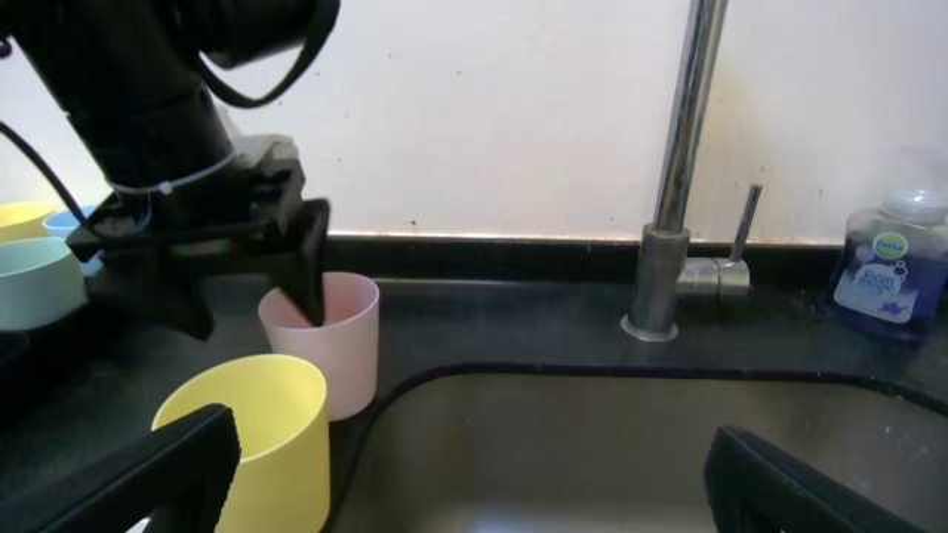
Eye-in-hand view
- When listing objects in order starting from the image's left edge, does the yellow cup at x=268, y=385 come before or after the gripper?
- before
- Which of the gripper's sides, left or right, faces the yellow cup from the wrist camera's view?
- left
